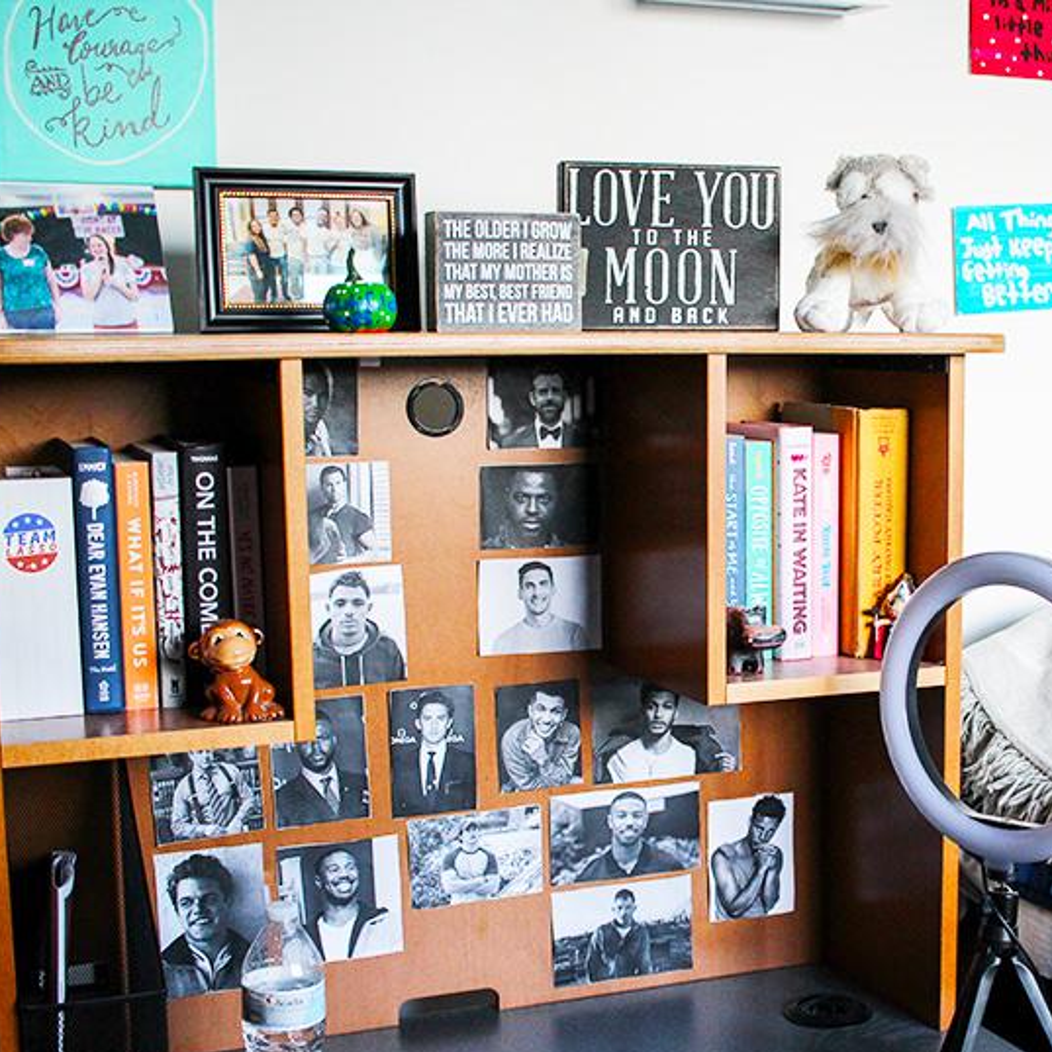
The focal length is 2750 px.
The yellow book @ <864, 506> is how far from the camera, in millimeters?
2482
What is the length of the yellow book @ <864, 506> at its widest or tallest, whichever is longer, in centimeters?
22.4
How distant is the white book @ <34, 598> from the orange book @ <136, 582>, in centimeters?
8.4
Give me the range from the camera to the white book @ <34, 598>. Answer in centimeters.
221.6
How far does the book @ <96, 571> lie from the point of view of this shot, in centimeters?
223.8
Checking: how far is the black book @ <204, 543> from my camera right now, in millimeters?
2303
